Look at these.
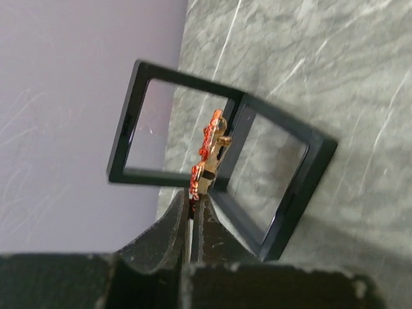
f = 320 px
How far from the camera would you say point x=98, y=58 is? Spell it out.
Thirty centimetres
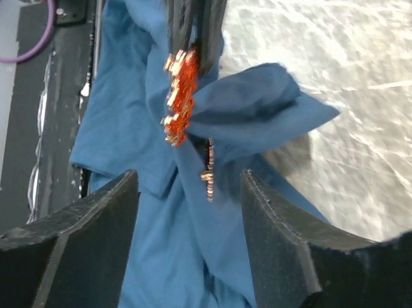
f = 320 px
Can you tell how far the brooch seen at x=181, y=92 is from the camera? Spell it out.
Twelve centimetres
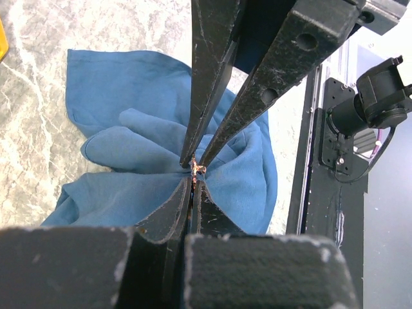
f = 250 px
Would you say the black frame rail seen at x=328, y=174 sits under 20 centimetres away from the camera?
Nope
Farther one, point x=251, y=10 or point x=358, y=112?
Point x=358, y=112
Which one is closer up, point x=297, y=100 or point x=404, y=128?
Point x=297, y=100
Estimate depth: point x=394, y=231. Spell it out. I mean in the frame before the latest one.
Thirty-four centimetres
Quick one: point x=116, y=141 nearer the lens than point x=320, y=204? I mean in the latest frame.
Yep
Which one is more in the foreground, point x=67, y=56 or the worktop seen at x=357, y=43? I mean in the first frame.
The worktop seen at x=357, y=43
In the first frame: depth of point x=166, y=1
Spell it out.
Thirty-three centimetres
